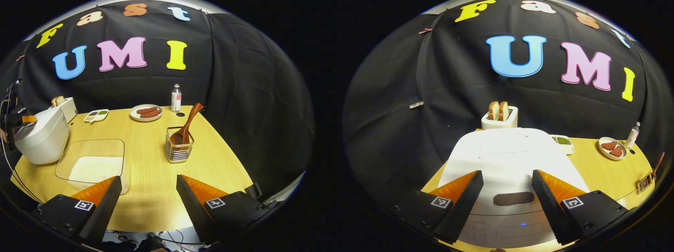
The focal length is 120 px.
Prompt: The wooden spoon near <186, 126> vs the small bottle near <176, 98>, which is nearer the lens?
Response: wooden spoon

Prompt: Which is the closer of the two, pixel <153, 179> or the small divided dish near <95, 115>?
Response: pixel <153, 179>

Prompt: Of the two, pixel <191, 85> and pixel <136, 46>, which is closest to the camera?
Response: pixel <136, 46>

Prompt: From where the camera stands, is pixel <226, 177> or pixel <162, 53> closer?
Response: pixel <226, 177>

